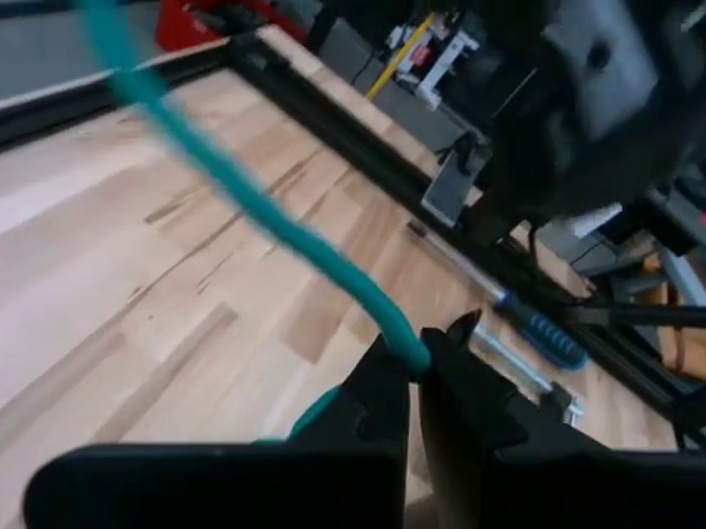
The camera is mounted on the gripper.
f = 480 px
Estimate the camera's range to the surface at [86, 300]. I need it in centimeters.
30.4 cm

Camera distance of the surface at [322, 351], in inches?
15.0 in

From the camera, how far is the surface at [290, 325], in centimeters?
38.1 cm

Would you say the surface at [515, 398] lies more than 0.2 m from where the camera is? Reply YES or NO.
NO

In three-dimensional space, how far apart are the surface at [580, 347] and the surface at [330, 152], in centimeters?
37.0 cm

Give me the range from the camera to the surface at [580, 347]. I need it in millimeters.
541 mm

